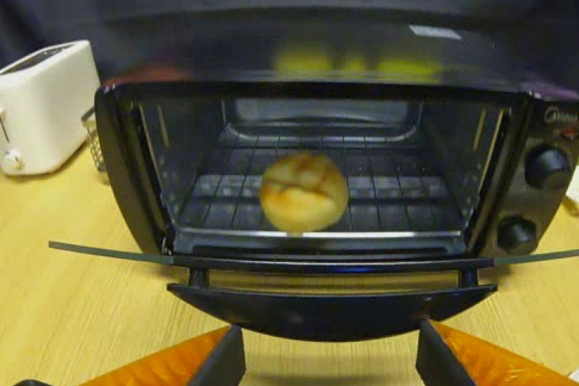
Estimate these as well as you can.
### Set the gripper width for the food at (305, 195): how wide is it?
roughly 6.3 cm

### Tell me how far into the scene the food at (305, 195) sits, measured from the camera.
roughly 26.4 cm

